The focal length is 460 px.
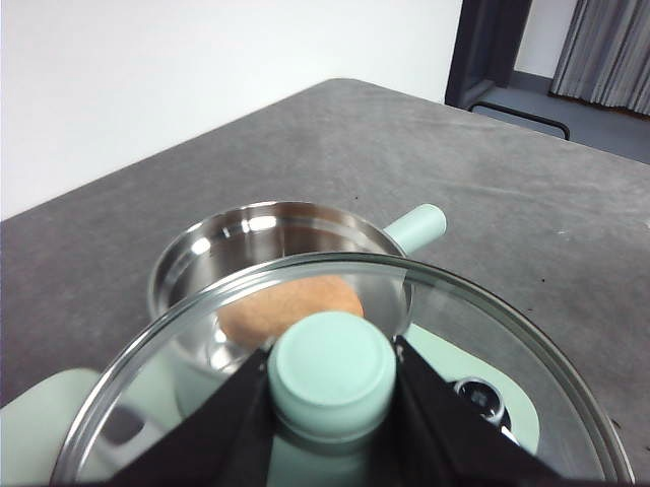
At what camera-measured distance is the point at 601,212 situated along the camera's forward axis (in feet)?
1.992

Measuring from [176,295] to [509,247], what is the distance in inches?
15.70

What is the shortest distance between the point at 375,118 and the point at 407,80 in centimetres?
48.5

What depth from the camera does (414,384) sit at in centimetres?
9.4

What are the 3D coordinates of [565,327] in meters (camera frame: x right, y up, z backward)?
(0.225, -0.081, -0.449)

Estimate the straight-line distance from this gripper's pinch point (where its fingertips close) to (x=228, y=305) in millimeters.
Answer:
71

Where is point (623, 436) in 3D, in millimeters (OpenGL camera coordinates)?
(228, -152, -362)

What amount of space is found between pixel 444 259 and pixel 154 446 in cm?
47.0

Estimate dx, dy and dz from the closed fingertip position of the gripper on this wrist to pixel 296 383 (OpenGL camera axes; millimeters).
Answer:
(-9, -1, 20)

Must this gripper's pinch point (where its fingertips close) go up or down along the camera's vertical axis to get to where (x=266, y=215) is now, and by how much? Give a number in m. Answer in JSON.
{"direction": "up", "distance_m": 0.051}

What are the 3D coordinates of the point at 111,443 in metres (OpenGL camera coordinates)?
(-0.069, -0.063, -0.145)

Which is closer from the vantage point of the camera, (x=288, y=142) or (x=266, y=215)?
(x=266, y=215)

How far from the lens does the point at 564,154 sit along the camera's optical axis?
2.392 feet

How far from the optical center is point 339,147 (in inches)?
28.01

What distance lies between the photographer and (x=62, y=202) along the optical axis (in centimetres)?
56.5

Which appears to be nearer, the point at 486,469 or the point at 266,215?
the point at 486,469

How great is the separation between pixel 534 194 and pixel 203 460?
2.116ft

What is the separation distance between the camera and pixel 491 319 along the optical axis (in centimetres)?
17.5

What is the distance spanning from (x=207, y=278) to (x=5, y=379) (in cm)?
20.9

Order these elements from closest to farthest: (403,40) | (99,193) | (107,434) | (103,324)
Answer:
(107,434) < (103,324) < (99,193) < (403,40)

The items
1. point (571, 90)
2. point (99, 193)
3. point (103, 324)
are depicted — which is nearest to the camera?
point (103, 324)

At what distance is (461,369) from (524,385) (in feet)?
0.081

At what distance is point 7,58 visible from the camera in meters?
0.474

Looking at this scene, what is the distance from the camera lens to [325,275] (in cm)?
19.3

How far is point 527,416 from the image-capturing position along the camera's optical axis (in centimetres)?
15.8

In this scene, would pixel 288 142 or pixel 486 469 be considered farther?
pixel 288 142

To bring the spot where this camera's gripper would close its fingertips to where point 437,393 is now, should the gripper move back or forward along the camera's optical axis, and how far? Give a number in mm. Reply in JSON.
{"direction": "back", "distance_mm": 33}
